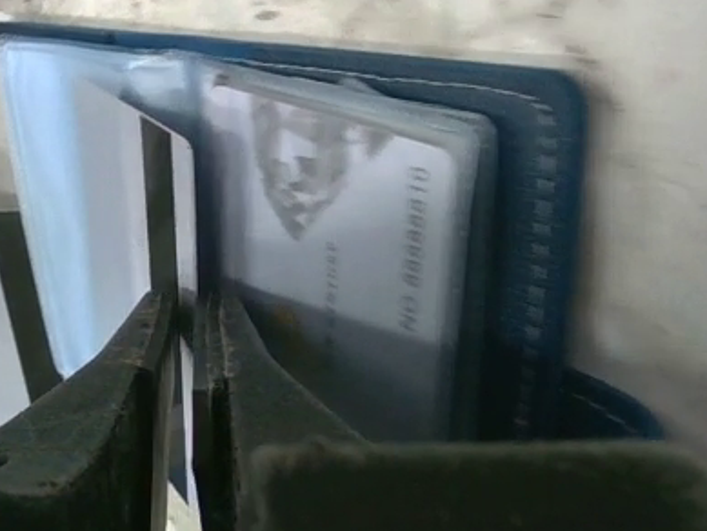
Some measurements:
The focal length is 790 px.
[request] Where along the depth axis is the point at (597, 222), counting from the camera (mm)?
[reply] 105
[request] Where along the depth axis is the point at (695, 357), counting from the camera (mm)?
[reply] 103
[request] Where along the depth axis is the point at (567, 279), counting from the camera (mm)?
[reply] 109
